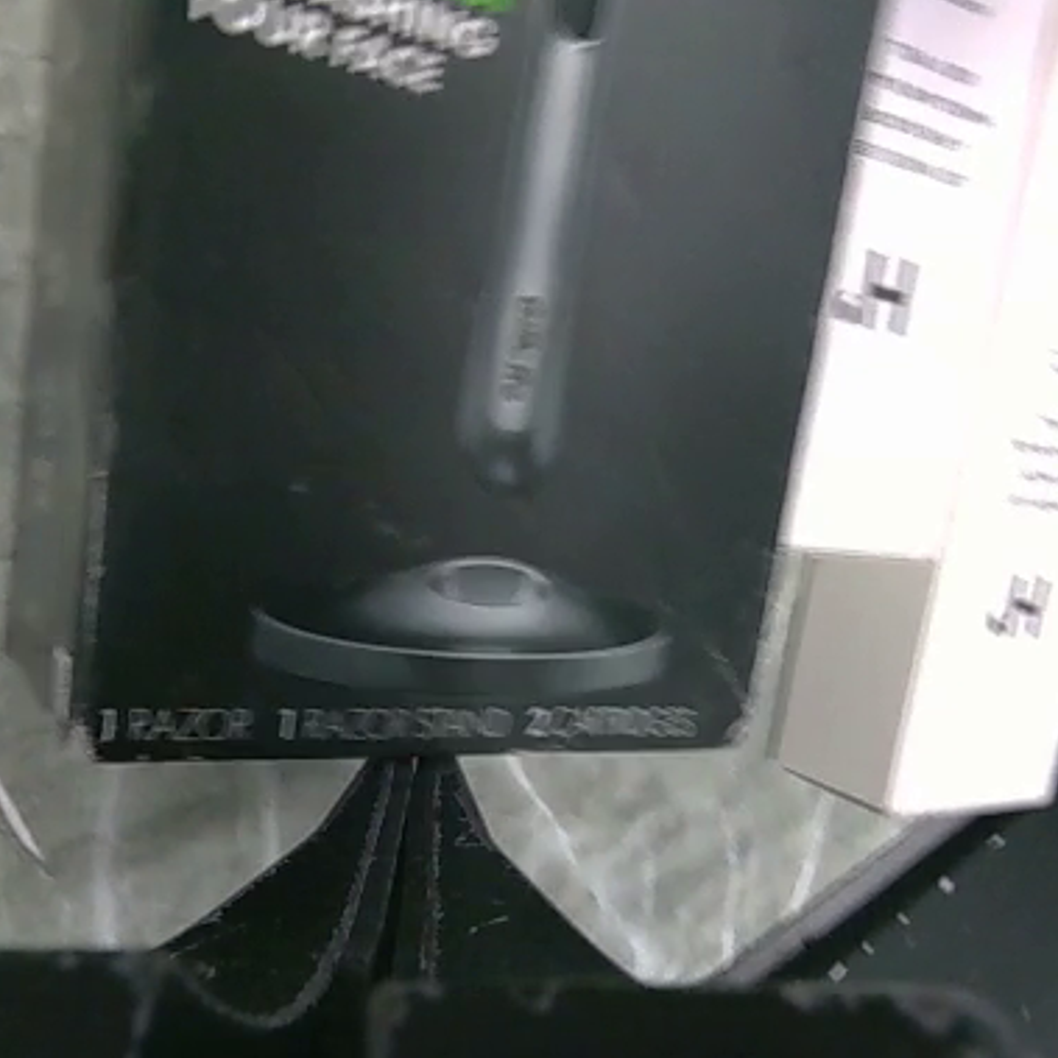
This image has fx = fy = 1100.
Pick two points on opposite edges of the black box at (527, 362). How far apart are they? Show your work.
Real span ≈ 10.9 cm
Edges: (32, 362), (808, 362)
Apparent span = 808 - 32 = 776 px
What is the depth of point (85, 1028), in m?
0.033
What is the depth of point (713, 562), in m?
0.152
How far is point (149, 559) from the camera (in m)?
0.114
